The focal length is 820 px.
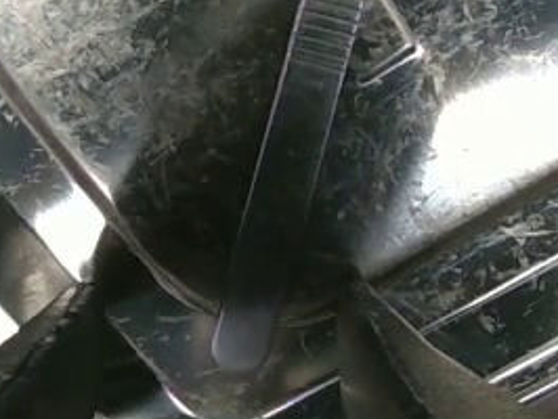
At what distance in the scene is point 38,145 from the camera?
14.0cm

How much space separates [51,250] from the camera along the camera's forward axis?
14.8cm

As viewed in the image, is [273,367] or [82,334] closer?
[82,334]

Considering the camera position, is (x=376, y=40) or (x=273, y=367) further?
(x=273, y=367)

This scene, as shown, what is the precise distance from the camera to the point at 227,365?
0.511 ft

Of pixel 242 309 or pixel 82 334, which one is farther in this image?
pixel 242 309

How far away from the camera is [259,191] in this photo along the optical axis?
5.60 inches

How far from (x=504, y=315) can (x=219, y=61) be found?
0.068 m

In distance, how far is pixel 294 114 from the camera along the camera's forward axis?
0.448 ft

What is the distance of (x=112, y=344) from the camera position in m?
0.155

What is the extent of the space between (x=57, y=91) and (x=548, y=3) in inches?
3.21

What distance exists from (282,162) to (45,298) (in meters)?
0.051

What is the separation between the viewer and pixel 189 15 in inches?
5.15

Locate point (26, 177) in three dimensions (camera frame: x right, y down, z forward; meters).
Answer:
(-0.044, -0.006, 0.142)

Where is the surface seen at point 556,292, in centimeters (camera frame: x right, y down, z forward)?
(4.9, 1.5, 14.7)

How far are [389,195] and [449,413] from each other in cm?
5.9

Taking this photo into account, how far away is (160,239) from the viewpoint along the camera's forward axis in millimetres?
147

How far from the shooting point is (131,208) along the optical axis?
145mm

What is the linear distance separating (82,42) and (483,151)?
6.9 cm

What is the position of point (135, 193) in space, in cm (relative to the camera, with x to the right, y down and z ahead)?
(-2.5, -0.3, 14.3)
